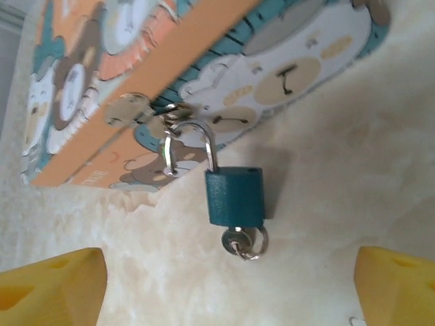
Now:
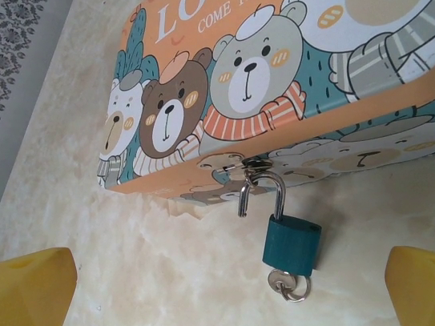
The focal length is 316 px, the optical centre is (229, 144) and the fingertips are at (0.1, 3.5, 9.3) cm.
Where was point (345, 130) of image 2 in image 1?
[239, 35]
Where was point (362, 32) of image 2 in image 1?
out of view
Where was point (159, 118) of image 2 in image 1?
[64, 90]
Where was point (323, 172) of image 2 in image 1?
[253, 111]
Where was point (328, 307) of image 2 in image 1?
[287, 254]
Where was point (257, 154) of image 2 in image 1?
[161, 92]
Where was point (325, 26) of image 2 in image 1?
out of view
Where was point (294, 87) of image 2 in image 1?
out of view
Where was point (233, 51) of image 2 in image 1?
out of view
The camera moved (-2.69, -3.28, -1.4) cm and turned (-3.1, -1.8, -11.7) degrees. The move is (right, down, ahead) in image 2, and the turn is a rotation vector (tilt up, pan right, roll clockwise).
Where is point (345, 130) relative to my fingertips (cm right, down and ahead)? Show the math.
Same point in image 1: (239, 35)
Lens distortion: small
With the camera's turn undone = (239, 35) rotated by (3.1, 1.8, 11.7) degrees = (273, 21)
Disparity in y = 21 − 130 = -109 px
Pixels from centre = 21 − 144 = -123 px
Depth = (focal length × move down − pixels from centre × move ahead) / disparity = (316 × (-3.28) − (-123) × (-1.4)) / (-109) = (-1036.48 − 172.2) / (-109) = -1208.68 / (-109) = 11.1 cm
Right of the camera = (x − centre x) × depth / focal length = (345 − 229) × 11.1 / 316 = 4.1 cm
Down from the camera = (y − centre y) × depth / focal length = (130 − 144) × 11.1 / 316 = -0.5 cm
Offset = (right, down, depth) − fingertips = (4.1, -0.5, 11.1) − (0.1, 3.5, 9.3) = (4.0, -4.0, 1.8) cm
Between the fingers? no
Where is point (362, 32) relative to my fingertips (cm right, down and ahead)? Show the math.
Same point in image 1: out of view, so can't triangulate
Depth ≈ 9.2 cm
Right of the camera = (x − centre x) × depth / focal length = (362 − 229) × 9.2 / 316 = 3.9 cm
Down from the camera = (y − centre y) × depth / focal length = (32 − 144) × 9.2 / 316 = -3.3 cm
Offset = (right, down, depth) − fingertips = (3.9, -3.3, 9.2) − (0.1, 3.5, 9.3) = (3.8, -6.8, -0.1) cm
Between the fingers? no
